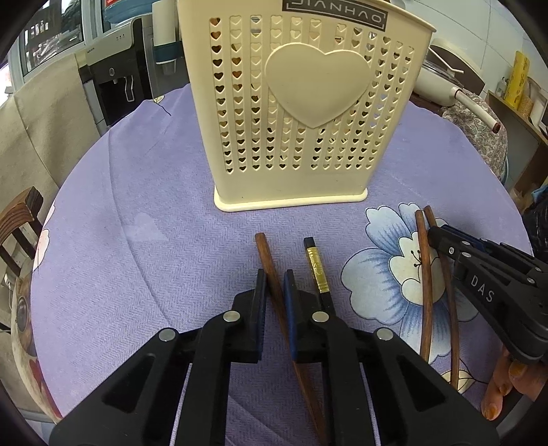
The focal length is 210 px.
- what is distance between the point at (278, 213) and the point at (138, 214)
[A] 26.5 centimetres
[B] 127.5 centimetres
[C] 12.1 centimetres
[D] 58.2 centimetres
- [C] 12.1 centimetres
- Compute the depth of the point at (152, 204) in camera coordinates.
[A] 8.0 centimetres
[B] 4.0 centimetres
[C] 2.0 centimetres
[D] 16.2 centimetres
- [D] 16.2 centimetres
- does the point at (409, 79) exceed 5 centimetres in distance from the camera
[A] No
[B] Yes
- [B] Yes
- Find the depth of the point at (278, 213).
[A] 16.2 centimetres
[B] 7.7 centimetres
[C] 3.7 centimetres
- [A] 16.2 centimetres
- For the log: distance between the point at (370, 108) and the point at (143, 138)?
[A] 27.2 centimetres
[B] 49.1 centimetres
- [A] 27.2 centimetres
